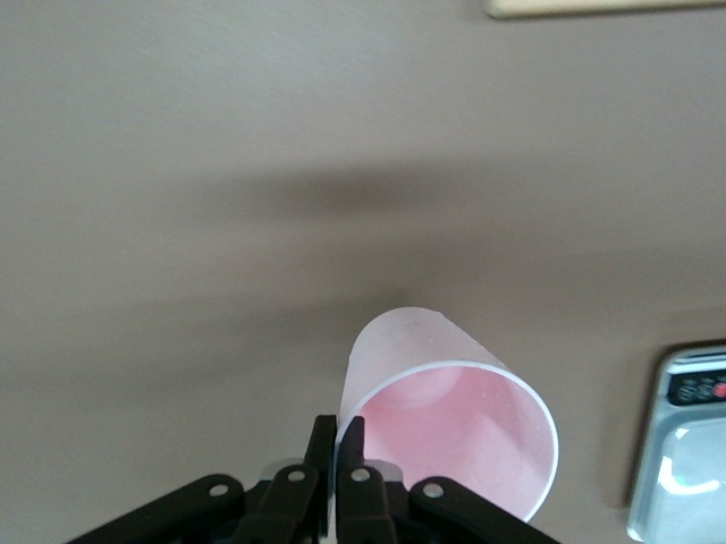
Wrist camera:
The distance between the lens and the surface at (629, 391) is 14.5 in.
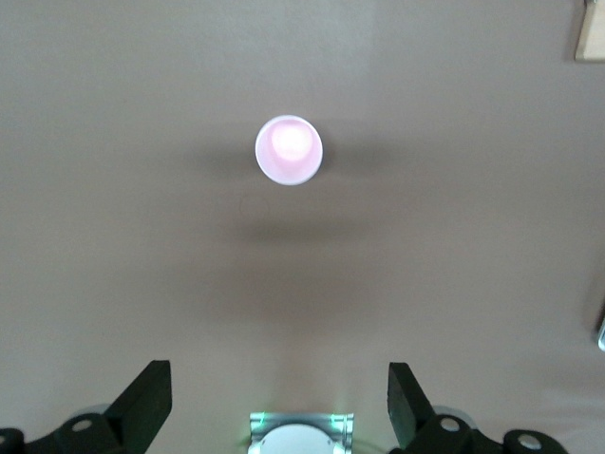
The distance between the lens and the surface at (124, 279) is 22.7 in.
